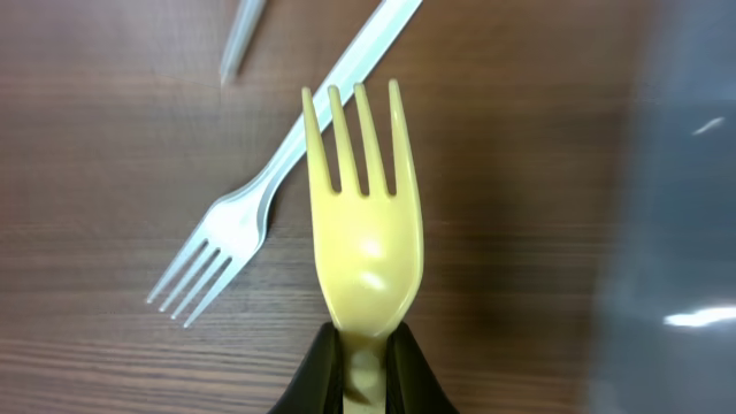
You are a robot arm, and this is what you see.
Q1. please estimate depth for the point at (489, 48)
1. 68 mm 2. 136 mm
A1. 2

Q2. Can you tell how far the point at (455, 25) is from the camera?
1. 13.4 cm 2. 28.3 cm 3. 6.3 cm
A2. 1

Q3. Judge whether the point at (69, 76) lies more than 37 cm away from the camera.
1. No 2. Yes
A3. 1

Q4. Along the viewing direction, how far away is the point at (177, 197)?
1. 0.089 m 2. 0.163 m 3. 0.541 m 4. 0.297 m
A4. 2

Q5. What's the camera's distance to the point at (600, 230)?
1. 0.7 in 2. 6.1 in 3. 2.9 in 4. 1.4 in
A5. 2

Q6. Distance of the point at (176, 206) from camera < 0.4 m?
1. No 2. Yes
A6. 2

